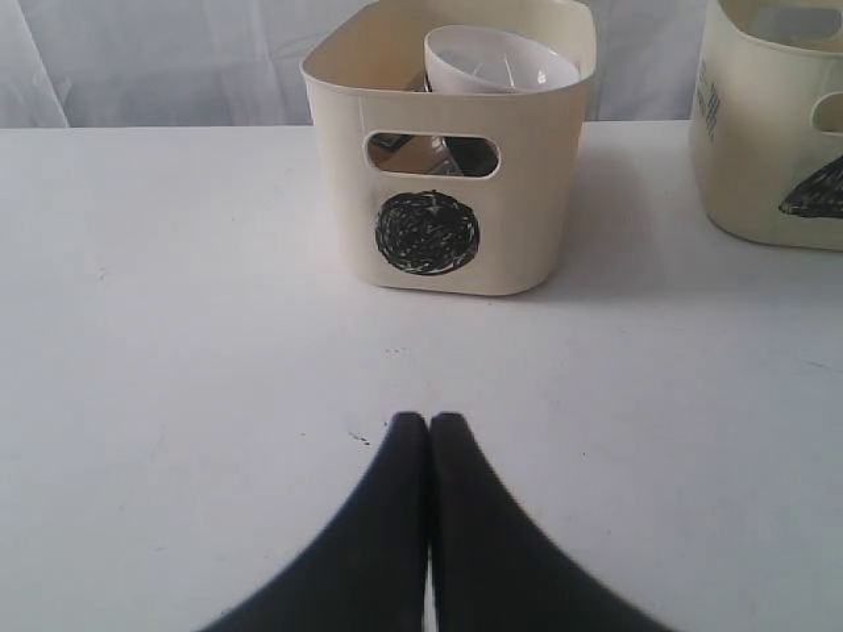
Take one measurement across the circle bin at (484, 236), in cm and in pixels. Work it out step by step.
Physical size ≈ 15.4 cm
Edge pixels: (319, 147), (576, 147)
Size in the image = 576 - 319 = 257 px
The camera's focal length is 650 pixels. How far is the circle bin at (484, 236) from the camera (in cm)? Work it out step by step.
Distance = focal length × physical size / size in the image = 650 × 15.4 / 257 = 38.9 cm
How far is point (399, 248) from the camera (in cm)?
41.8
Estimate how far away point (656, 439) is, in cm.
33.3
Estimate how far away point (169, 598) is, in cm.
26.7
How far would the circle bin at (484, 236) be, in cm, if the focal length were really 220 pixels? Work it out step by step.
Distance = focal length × physical size / size in the image = 220 × 15.4 / 257 = 13.2 cm
